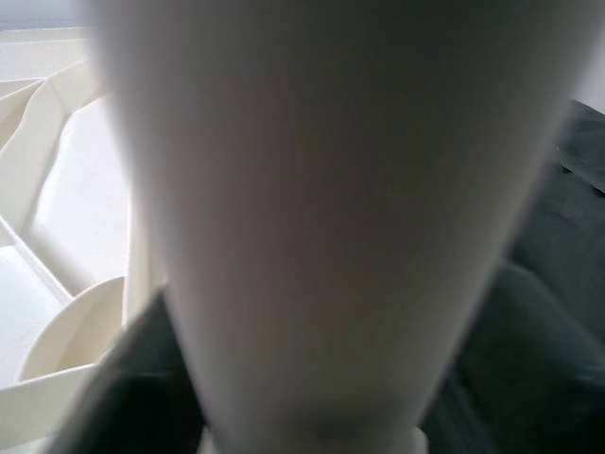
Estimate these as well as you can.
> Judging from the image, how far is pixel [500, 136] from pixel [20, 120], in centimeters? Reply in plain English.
Straight-line distance, pixel [500, 136] to pixel [20, 120]: 29.4 cm.
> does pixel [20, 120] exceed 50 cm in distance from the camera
no
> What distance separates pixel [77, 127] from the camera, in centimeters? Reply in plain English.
The depth of pixel [77, 127] is 26.0 cm.
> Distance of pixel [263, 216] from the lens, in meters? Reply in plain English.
The depth of pixel [263, 216] is 0.052 m.
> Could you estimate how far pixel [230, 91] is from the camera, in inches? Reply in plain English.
The camera sees pixel [230, 91] at a depth of 1.7 in.
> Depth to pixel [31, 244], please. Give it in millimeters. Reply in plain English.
Measured from the camera, pixel [31, 244] is 169 mm away.
